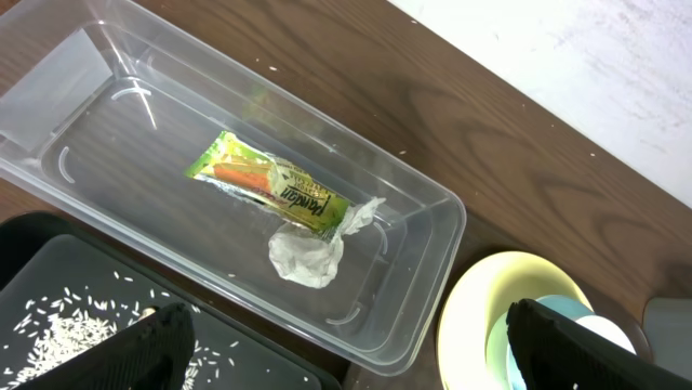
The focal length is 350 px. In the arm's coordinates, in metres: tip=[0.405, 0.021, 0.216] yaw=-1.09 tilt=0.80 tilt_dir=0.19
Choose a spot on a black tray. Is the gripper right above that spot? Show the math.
Black tray: pixel (56, 259)
Where the gripper would land: (284, 311)
Error right in the image ≈ -0.166 m
Error up in the image ≈ 0.035 m
Image right, in the arm's axes = (cos(yaw), sin(yaw)) = (cos(-1.09), sin(-1.09)) = (0.462, -0.887)
Image up, in the arm's axes = (-sin(yaw), cos(yaw)) = (0.887, 0.462)
Move = error right · image right + error up · image up = -0.166 · (0.462, -0.887) + 0.035 · (0.887, 0.462) = (-0.046, 0.163) m
Target = tip + move = (0.405, 0.021) + (-0.046, 0.163) = (0.359, 0.184) m
Distance to move = √((-0.046)² + 0.163²) = 0.169 m
Lined up (within 0.02 m)? 0.169 ≥ 0.02, so no
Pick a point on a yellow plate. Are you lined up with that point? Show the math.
Yellow plate: pixel (510, 276)
Where the gripper would land: (284, 311)
Error right in the image ≈ 0.233 m
Error up in the image ≈ 0.034 m
Image right, in the arm's axes = (cos(yaw), sin(yaw)) = (cos(-1.09), sin(-1.09)) = (0.462, -0.887)
Image up, in the arm's axes = (-sin(yaw), cos(yaw)) = (0.887, 0.462)
Move = error right · image right + error up · image up = 0.233 · (0.462, -0.887) + 0.034 · (0.887, 0.462) = (0.138, -0.191) m
Target = tip + move = (0.405, 0.021) + (0.138, -0.191) = (0.543, -0.170) m
Distance to move = √(0.138² + (-0.191)²) = 0.236 m
Lined up (within 0.02 m)? 0.236 ≥ 0.02, so no
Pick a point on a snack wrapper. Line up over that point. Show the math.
Snack wrapper: pixel (261, 178)
Where the gripper would land: (284, 311)
Error right in the image ≈ -0.020 m
Error up in the image ≈ 0.107 m
Image right, in the arm's axes = (cos(yaw), sin(yaw)) = (cos(-1.09), sin(-1.09)) = (0.462, -0.887)
Image up, in the arm's axes = (-sin(yaw), cos(yaw)) = (0.887, 0.462)
Move = error right · image right + error up · image up = -0.020 · (0.462, -0.887) + 0.107 · (0.887, 0.462) = (0.086, 0.067) m
Target = tip + move = (0.405, 0.021) + (0.086, 0.067) = (0.491, 0.088) m
Distance to move = √(0.086² + 0.067²) = 0.109 m
Lined up already (within 0.02 m)? 0.109 ≥ 0.02, so no
